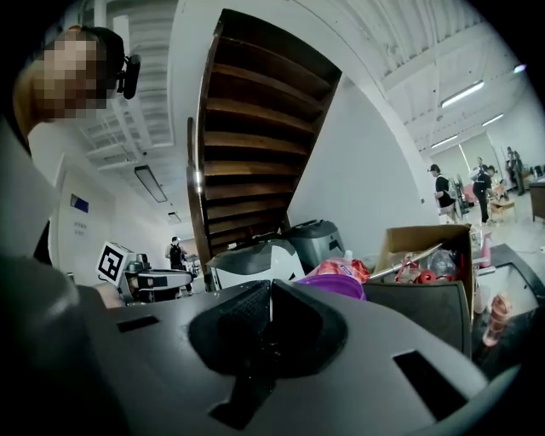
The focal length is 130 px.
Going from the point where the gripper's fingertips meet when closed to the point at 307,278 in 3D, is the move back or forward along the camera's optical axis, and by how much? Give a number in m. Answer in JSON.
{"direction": "forward", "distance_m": 0.188}

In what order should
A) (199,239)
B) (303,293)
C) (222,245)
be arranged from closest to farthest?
(303,293), (199,239), (222,245)

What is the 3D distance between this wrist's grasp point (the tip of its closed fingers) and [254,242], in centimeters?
69.9

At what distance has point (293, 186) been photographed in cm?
181.0

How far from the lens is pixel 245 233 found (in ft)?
6.693

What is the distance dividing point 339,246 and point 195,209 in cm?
179.0

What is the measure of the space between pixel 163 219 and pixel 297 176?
13.709 ft

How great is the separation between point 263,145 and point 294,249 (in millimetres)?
1003

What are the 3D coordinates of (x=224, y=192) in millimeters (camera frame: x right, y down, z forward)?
(-508, -275, 1336)

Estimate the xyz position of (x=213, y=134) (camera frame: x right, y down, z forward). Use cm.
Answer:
(-48.5, -69.2, 91.7)

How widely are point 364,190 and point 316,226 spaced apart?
0.610 meters

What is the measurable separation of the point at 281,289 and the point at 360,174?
1.398 metres

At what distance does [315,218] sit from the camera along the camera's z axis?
64.68 inches

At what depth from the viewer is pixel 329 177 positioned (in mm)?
1361

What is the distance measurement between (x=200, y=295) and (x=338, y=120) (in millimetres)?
1671

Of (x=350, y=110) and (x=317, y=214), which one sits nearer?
(x=350, y=110)

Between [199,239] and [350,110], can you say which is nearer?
[350,110]

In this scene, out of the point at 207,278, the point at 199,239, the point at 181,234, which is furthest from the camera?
the point at 181,234

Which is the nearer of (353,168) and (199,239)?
(353,168)

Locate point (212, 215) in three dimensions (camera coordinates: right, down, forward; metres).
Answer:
(-0.694, -0.027, 1.443)

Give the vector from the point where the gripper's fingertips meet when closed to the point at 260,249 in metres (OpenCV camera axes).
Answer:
(-0.053, 0.120, 0.577)

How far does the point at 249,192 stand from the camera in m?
1.482

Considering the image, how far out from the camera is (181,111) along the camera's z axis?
82.3 cm

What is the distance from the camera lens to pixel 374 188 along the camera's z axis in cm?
100.3

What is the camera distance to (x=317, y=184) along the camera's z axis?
151.1cm

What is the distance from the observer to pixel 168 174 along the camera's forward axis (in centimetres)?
193.8

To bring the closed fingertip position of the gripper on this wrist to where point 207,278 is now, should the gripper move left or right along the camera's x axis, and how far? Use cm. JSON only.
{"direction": "left", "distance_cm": 47.2}
